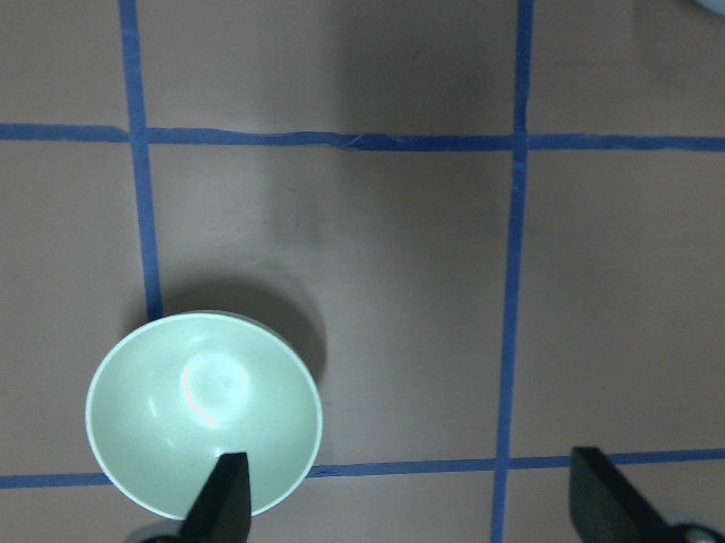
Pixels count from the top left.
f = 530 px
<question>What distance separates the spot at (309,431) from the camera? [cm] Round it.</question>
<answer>~32 centimetres</answer>
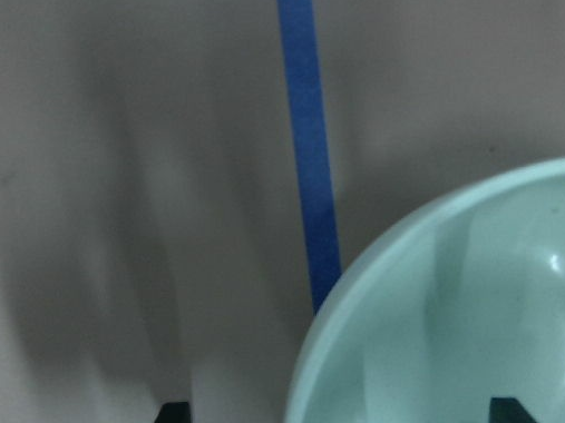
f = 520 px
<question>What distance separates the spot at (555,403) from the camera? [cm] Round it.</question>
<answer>~16 centimetres</answer>
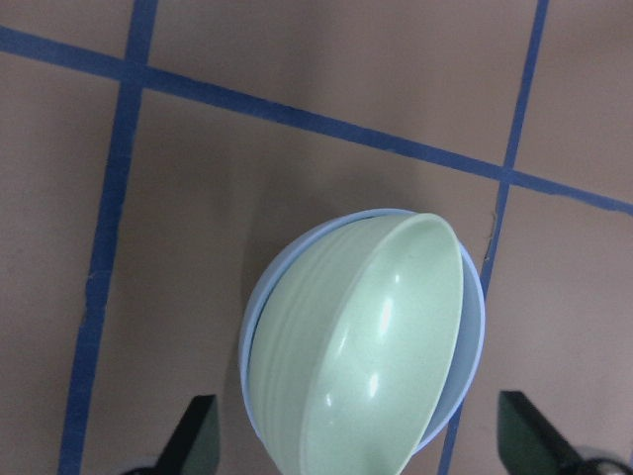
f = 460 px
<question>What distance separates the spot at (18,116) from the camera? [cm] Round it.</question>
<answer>~19 centimetres</answer>
